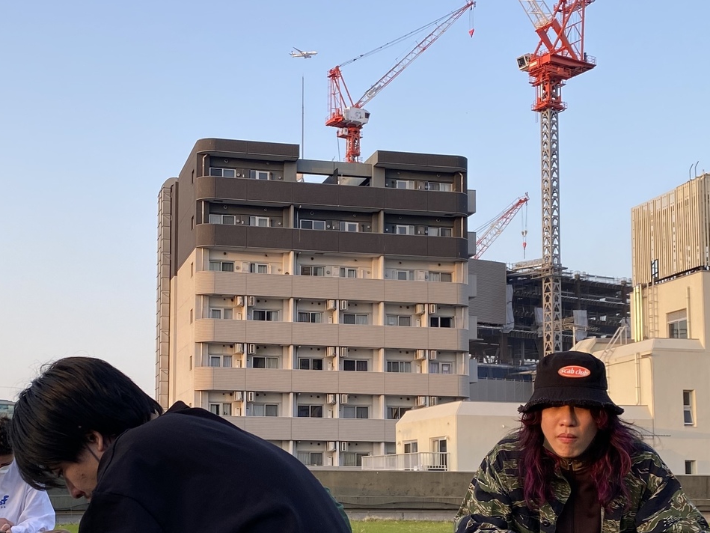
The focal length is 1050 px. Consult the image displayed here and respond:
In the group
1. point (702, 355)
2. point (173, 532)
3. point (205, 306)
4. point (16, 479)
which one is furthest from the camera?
point (205, 306)

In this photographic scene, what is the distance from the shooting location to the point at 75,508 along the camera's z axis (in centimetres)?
1833

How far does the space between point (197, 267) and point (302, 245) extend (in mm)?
7912

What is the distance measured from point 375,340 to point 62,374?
242 ft

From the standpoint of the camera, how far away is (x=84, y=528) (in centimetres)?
293

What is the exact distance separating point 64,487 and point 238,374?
70028mm

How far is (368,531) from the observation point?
16.5 m

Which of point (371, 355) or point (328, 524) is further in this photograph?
point (371, 355)

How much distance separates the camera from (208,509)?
2967 millimetres

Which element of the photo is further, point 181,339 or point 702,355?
point 181,339

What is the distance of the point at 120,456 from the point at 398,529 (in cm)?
1485

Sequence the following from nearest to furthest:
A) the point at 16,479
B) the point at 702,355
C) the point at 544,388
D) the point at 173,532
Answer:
1. the point at 173,532
2. the point at 544,388
3. the point at 16,479
4. the point at 702,355

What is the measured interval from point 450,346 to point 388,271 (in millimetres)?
7280

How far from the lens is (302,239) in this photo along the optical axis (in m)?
76.5

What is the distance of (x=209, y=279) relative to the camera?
7314 cm

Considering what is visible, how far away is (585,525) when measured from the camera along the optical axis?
5489 millimetres

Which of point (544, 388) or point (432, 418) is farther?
point (432, 418)

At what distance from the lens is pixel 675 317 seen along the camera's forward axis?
50.5m

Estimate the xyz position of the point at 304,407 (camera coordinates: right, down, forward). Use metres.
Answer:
(-3.65, 10.08, 74.38)

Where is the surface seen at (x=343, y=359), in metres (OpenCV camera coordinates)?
(-0.86, 6.79, 76.05)

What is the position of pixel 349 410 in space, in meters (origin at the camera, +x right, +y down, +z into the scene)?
(-0.41, 10.43, 75.58)

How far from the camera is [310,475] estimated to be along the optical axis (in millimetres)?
3372

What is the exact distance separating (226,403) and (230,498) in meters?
71.5
